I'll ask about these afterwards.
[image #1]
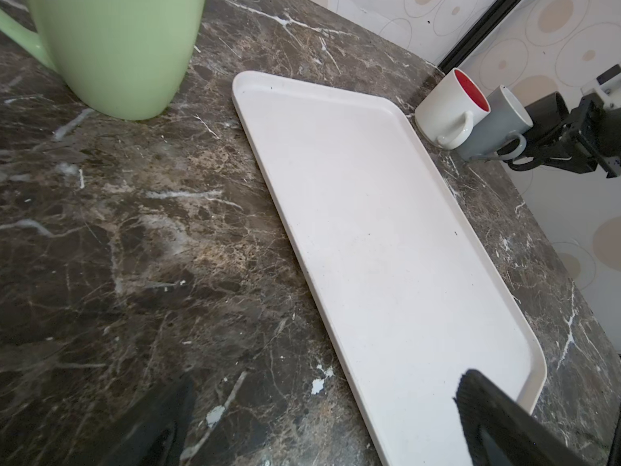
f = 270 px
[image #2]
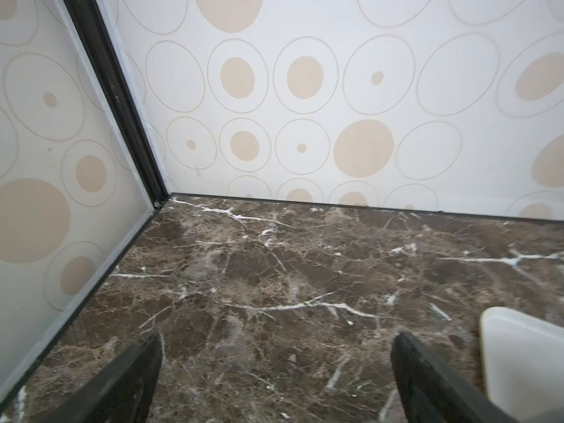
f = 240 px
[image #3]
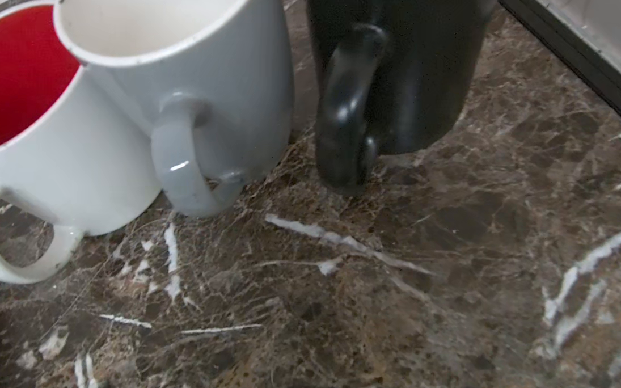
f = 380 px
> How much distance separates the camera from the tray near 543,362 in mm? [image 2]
Approx. 265 mm.
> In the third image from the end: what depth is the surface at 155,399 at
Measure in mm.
Approx. 80 mm.
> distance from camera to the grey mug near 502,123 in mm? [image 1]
Approx. 411 mm.
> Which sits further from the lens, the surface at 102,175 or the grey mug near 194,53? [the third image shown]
The surface at 102,175.
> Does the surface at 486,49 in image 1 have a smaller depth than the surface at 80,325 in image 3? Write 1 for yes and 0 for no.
0
